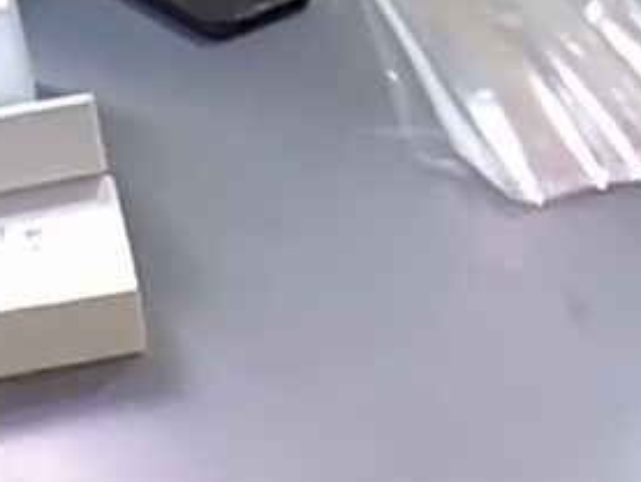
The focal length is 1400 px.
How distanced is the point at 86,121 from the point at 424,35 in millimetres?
281

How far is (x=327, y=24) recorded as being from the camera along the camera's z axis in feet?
2.823

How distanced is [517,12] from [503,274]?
0.271 m

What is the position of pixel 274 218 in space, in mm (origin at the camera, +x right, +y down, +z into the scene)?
(-23, -11, 706)

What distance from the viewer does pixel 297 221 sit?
0.703 m

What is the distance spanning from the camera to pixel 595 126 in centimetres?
74.4

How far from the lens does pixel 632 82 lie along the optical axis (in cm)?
77.7

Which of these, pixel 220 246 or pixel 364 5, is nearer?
pixel 220 246

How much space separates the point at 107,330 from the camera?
23.54 inches

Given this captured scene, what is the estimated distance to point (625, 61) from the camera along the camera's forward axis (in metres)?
0.798

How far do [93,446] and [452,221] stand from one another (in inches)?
8.59

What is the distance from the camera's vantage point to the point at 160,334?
2.061 feet

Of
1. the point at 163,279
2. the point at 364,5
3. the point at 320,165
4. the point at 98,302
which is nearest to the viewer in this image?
the point at 98,302

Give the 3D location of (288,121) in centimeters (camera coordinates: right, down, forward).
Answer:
(-1.8, -6.5, 76.8)

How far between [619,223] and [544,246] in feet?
0.126

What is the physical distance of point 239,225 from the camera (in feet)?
2.289

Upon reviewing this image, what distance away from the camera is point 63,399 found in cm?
59.2

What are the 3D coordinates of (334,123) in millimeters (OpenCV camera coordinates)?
(7, -63, 762)

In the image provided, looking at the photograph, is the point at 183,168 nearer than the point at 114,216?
No

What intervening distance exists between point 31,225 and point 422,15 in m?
0.345

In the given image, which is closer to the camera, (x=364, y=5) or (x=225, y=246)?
(x=225, y=246)

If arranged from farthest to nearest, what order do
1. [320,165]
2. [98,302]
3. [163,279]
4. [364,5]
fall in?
1. [364,5]
2. [320,165]
3. [163,279]
4. [98,302]

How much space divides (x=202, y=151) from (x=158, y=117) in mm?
50
